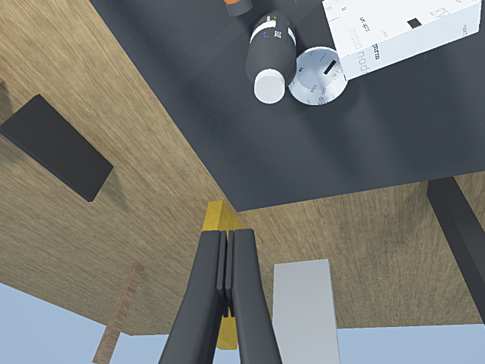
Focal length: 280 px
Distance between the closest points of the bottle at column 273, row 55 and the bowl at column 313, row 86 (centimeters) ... 1
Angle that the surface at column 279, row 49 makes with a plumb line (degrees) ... 27
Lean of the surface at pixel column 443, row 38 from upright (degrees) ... 90
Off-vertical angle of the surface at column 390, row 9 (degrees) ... 0
